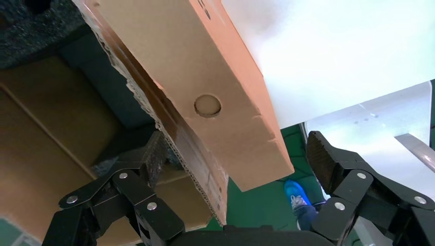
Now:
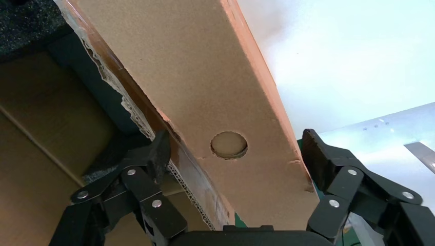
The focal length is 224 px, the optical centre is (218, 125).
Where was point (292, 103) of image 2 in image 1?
[278, 94]
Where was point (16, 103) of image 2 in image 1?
[33, 100]
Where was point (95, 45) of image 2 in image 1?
[107, 39]
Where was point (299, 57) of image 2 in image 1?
[282, 52]
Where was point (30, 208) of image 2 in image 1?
[46, 192]
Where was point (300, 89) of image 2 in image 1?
[285, 81]
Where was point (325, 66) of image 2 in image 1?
[305, 60]
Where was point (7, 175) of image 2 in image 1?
[27, 162]
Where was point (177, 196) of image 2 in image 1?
[179, 181]
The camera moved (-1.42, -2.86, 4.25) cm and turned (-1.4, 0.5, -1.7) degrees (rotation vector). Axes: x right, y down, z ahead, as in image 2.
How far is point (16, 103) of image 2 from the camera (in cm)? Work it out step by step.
In image 1: (33, 100)
Lens distortion: small
Without the rotation = (33, 100) rotated by (1.4, -0.5, 1.7) degrees = (30, 89)
Disparity in x = 30 - 16 = 14 px
Pixels from centre = 30 - 218 = -188 px
Depth = (focal length · move right - pixels from centre · move ahead) / disparity = (224 · (-1.42) - (-188) · 4.25) / 14 = (-318.08 - (-799)) / 14 = 480.92 / 14 = 34.4 cm
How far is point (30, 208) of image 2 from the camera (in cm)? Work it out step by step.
In image 1: (46, 192)
Lens distortion: small
Without the rotation = (46, 192) rotated by (1.4, -0.5, 1.7) degrees = (42, 181)
Disparity in y = 181 - 208 = -27 px
Pixels from centre = 181 - 125 = 56 px
Depth = (focal length · move down - pixels from centre · move ahead) / disparity = (224 · (-2.86) - 56 · 4.25) / (-27) = (-640.64 - 238) / (-27) = -878.64 / (-27) = 32.5 cm
